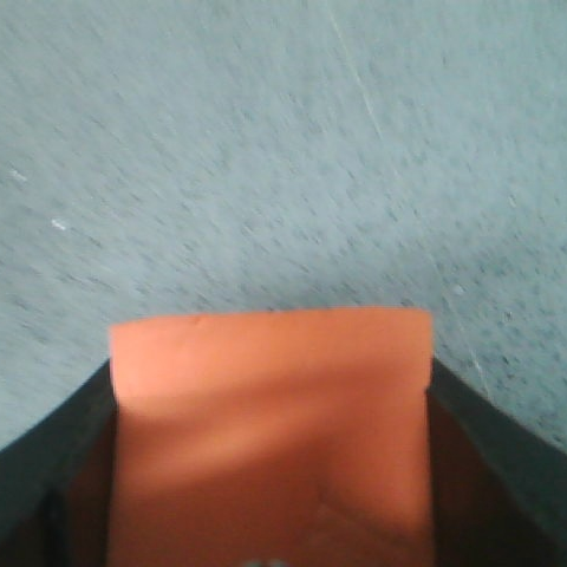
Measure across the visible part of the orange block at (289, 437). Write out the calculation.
Actual size ≈ 5.1 cm
Opposite edges: (117, 437), (427, 437)
Apparent size = 427 - 117 = 310 px
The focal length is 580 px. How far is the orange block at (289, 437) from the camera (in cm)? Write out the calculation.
Distance = focal length · actual size / apparent size = 580 · 5.1 / 310 = 9.5 cm
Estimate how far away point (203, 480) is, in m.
0.09
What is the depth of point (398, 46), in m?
0.30
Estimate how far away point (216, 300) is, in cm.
24.5
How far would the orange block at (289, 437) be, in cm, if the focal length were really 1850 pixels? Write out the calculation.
Distance = focal length · actual size / apparent size = 1850 · 5.1 / 310 = 30.4 cm
